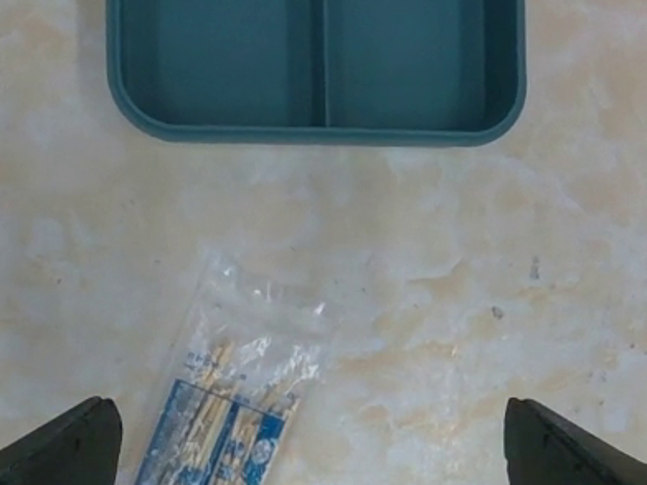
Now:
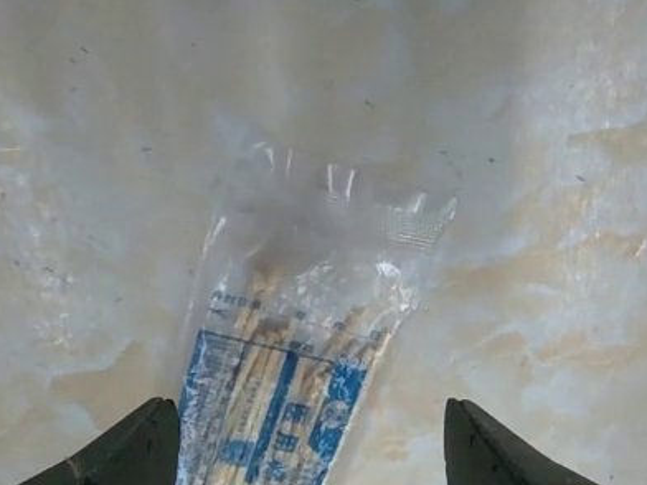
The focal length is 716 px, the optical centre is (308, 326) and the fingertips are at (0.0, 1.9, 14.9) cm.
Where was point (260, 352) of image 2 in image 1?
[214, 400]
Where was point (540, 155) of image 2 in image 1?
[391, 290]
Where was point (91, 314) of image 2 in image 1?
[98, 369]
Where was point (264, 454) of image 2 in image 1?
[209, 480]
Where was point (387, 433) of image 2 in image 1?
[294, 478]
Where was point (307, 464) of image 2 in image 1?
out of view
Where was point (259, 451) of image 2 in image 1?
[206, 477]
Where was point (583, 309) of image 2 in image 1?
[423, 392]
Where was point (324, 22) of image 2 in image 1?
[271, 202]
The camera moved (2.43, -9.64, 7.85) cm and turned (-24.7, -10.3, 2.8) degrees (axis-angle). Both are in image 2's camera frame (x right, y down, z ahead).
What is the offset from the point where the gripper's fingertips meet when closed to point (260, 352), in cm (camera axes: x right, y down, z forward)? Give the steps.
Match in image 1: (214, 400)
Lens distortion: small
Without the rotation = (214, 400) rotated by (24.7, 10.3, -2.8) degrees = (340, 84)
Shift in y = 84 - 352 = -268 px
Pixels from centre = 84 - 326 = -242 px
Depth = (focal length * move down - pixels from centre * move ahead) / shift = (716 * (-9.64) - (-242) * 7.85) / (-268) = (-6902.24 - (-1899.7)) / (-268) = -5002.54 / (-268) = 18.7 cm
Right of the camera = (x - centre x) * depth / focal length = (260 - 308) * 18.7 / 716 = -1.3 cm
Down from the camera = (y - centre y) * depth / focal length = (352 - 326) * 18.7 / 716 = 0.7 cm
Offset = (right, down, depth) - fingertips = (-1.3, 0.7, 18.7) - (0.0, 1.9, 14.9) = (-1.3, -1.2, 3.8) cm
Would closing now pinch that exact spot? no
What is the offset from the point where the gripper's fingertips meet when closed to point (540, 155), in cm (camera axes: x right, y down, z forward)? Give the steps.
Match in image 1: (391, 290)
Lens distortion: small
Without the rotation = (391, 290) rotated by (24.7, 10.3, -2.8) degrees = (537, -66)
Shift in y = -66 - 155 = -221 px
Pixels from centre = -66 - 326 = -392 px
Depth = (focal length * move down - pixels from centre * move ahead) / shift = (716 * (-9.64) - (-392) * 7.85) / (-221) = (-6902.24 - (-3077.2)) / (-221) = -3825.04 / (-221) = 17.3 cm
Right of the camera = (x - centre x) * depth / focal length = (540 - 308) * 17.3 / 716 = 5.6 cm
Down from the camera = (y - centre y) * depth / focal length = (155 - 326) * 17.3 / 716 = -4.1 cm
Offset = (right, down, depth) - fingertips = (5.6, -4.1, 17.3) - (0.0, 1.9, 14.9) = (5.6, -6.0, 2.4) cm
Would closing now pinch that exact spot? no
